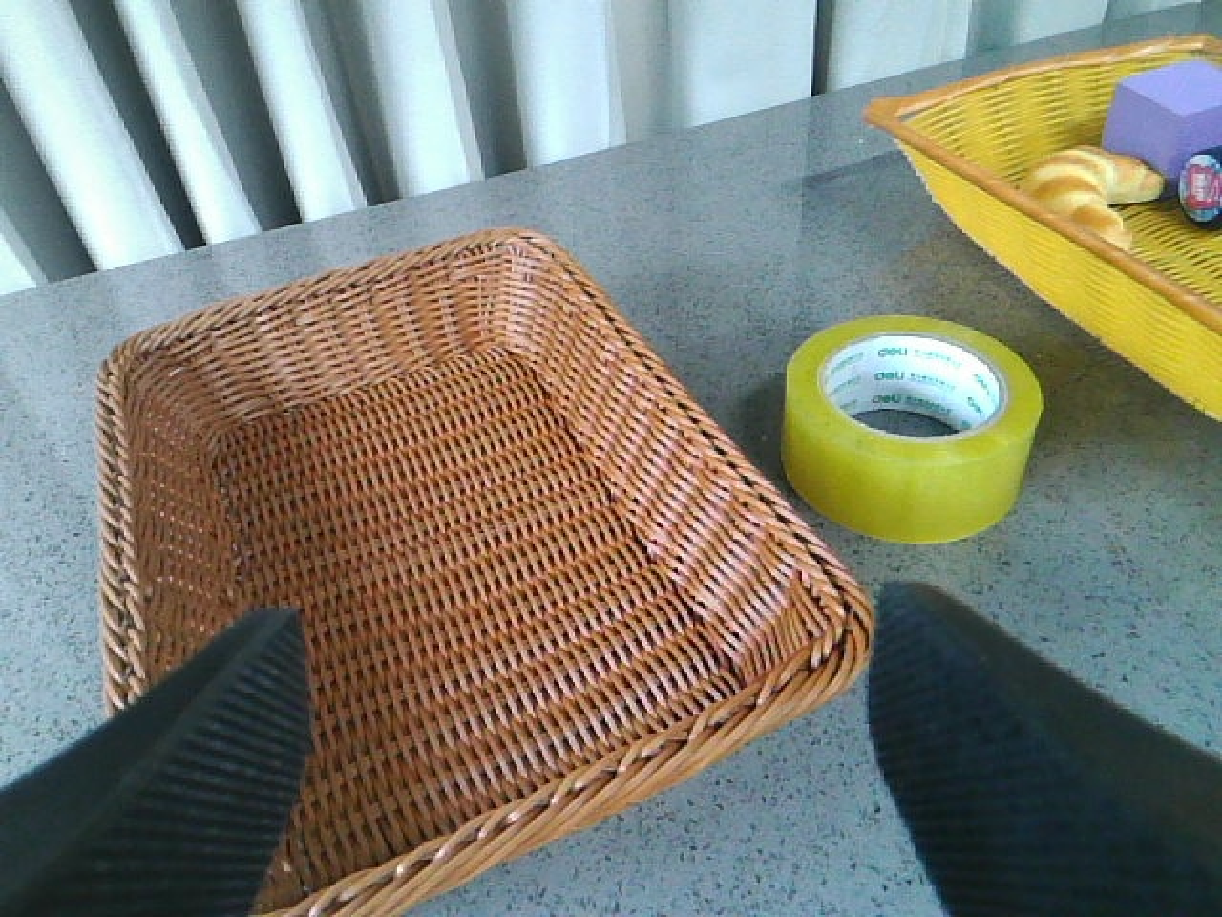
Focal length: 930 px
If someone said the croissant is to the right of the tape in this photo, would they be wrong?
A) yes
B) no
B
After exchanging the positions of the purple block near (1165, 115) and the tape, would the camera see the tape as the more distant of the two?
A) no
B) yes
B
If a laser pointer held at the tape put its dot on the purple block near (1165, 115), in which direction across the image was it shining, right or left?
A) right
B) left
A
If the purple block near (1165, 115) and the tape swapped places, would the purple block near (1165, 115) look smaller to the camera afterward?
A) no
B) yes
A
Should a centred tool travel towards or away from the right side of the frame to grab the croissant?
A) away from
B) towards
B
